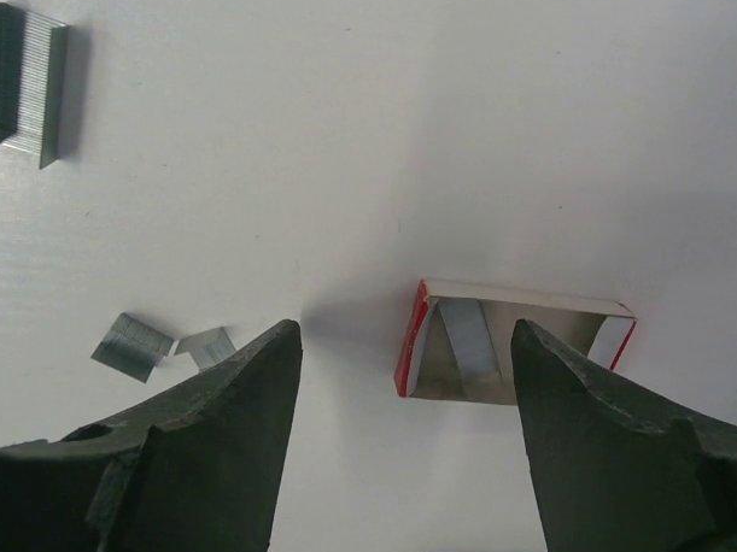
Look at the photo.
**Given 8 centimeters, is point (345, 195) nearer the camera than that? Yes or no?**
No.

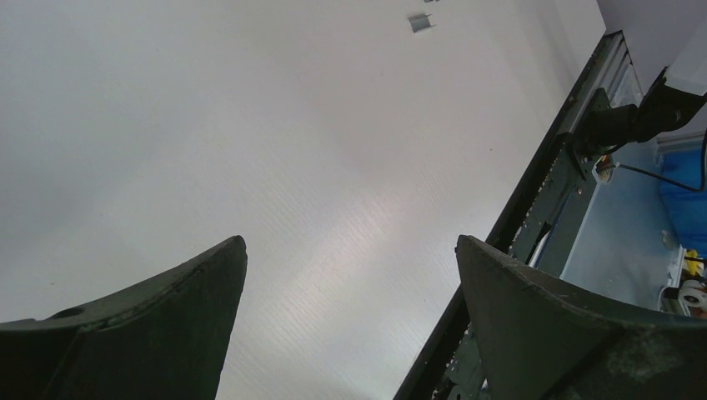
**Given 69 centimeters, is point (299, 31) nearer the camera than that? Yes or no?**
Yes.

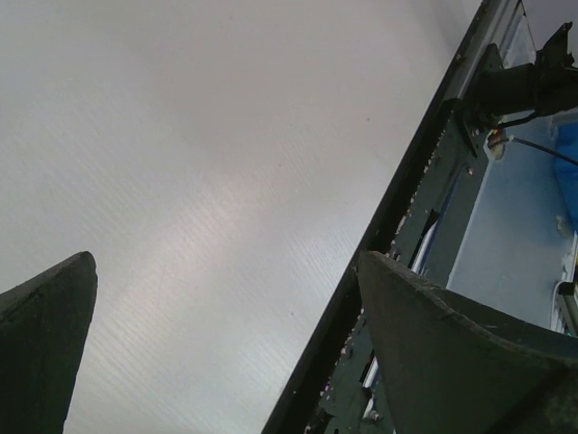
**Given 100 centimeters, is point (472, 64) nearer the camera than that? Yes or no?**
Yes.

